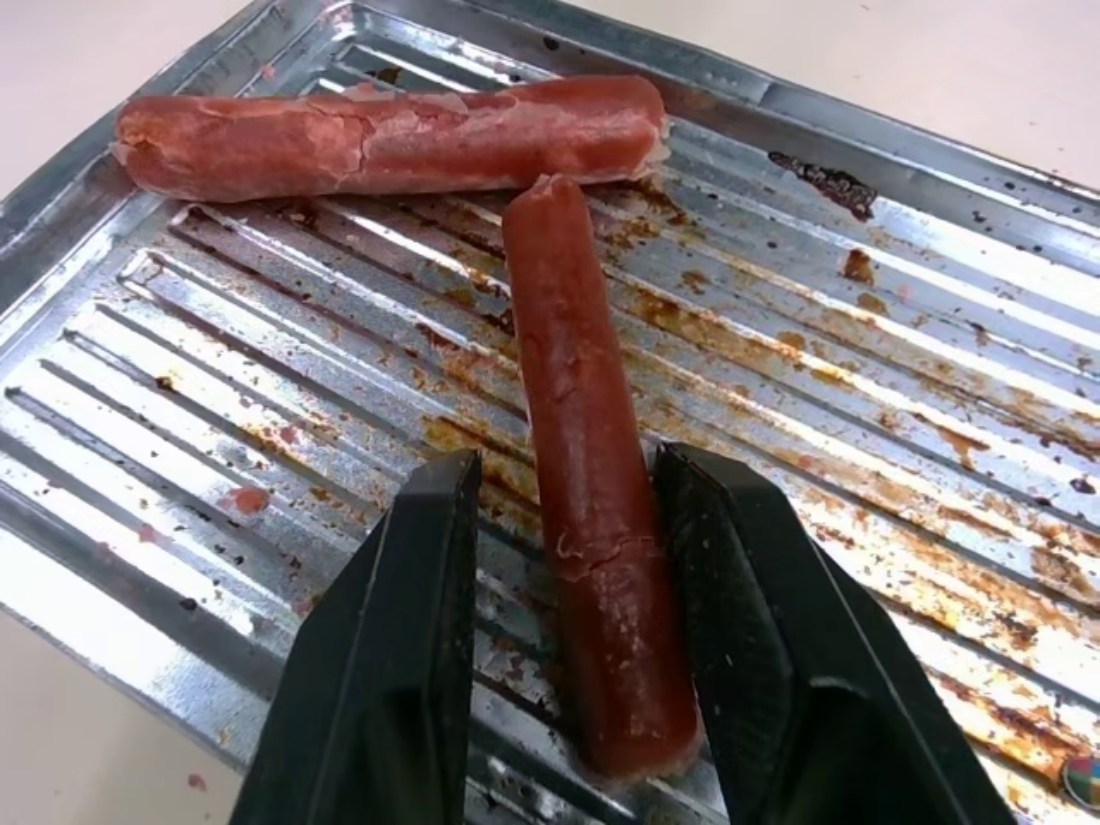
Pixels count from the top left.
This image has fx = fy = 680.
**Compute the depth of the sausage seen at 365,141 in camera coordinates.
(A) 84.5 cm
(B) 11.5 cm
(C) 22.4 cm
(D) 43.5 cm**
B

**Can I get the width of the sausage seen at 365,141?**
1.6 cm

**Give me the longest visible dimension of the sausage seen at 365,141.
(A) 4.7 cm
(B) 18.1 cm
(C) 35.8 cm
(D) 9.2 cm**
D

